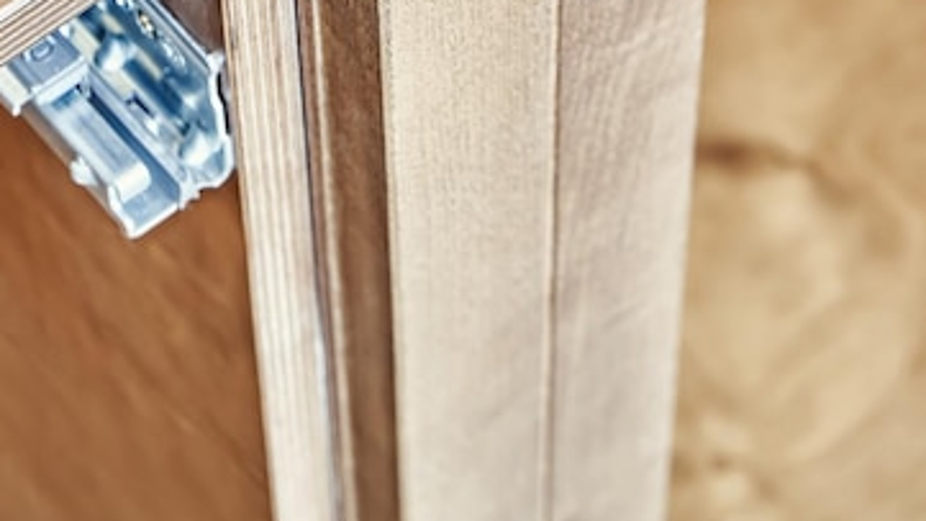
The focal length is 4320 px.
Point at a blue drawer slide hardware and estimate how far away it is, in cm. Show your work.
Pixel: (126, 106)
Opposite edges: (60, 29), (201, 191)
Span in the image = sqrt((201 - 60)^2 + (191 - 29)^2) = 215 px
True span ≈ 5.0 cm
Depth = focal length * true span / span in the image = 4320 * 5.0 / 215 = 100.5 cm
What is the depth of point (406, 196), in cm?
99.1
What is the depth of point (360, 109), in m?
0.970
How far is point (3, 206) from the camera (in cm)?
109.1
